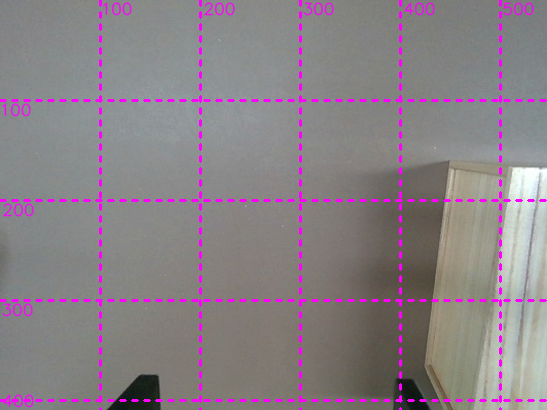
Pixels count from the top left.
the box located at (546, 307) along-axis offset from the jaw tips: 259 millimeters.
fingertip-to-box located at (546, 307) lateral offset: Right: 272 millimeters.
